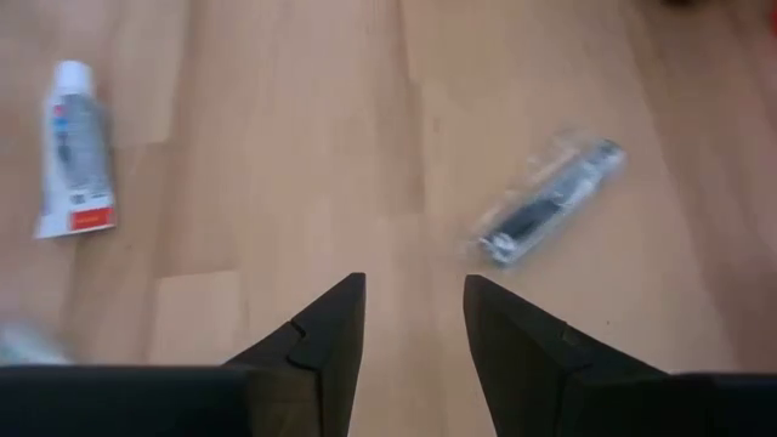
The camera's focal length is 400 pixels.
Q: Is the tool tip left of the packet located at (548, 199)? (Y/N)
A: Y.
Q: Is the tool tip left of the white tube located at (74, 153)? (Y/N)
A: N.
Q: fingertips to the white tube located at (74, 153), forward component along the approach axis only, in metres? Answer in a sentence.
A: In the gripper's forward direction, the gap from the tips to the white tube located at (74, 153) measures 0.111 metres.
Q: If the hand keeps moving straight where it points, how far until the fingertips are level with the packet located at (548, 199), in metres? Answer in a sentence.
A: The remaining forward travel before the fingers are even with the packet located at (548, 199) is 0.066 metres.
